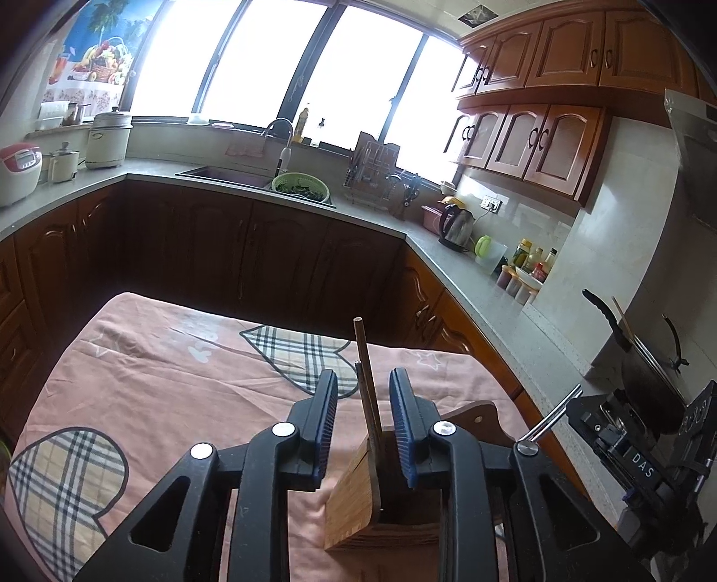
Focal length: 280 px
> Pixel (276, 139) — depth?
1.45 metres
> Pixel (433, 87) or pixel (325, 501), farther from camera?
pixel (433, 87)
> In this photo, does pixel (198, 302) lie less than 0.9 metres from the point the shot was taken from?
no
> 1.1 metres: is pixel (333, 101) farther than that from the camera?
yes
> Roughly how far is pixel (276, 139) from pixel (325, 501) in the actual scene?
1.81 metres
